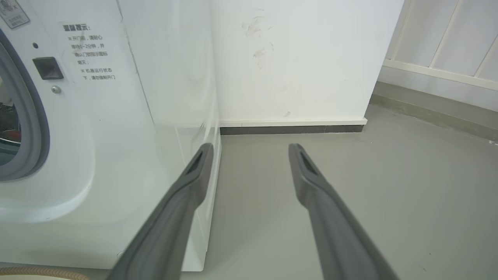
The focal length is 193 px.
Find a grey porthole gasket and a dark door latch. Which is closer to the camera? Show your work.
Grey porthole gasket: pixel (39, 128), depth ~ 22.4 cm
Dark door latch: pixel (47, 67), depth ~ 18.3 cm
Comparison: 18.3 < 22.4
Closer to the camera: dark door latch
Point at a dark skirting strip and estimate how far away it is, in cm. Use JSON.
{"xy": [291, 130], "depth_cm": 92.6}
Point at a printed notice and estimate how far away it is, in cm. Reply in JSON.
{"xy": [87, 50], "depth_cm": 15.9}
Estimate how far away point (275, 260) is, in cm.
47.4
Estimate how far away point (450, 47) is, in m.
1.056
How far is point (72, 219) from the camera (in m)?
0.301
